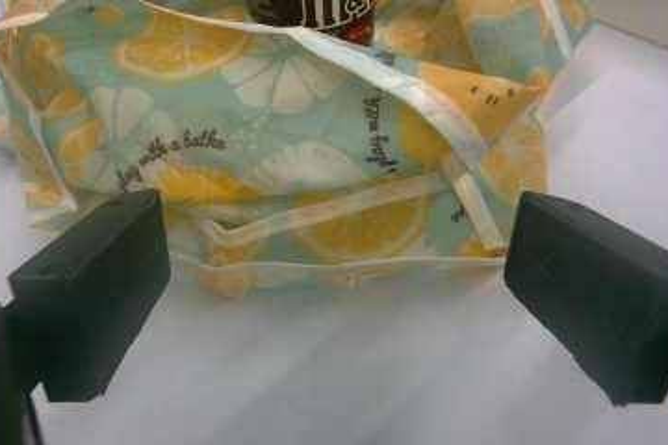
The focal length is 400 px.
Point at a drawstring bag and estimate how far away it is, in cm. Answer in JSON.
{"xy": [338, 156], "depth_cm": 12.2}
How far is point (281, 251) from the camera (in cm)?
14.0
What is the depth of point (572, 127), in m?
0.18
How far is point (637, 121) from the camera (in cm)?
18.3
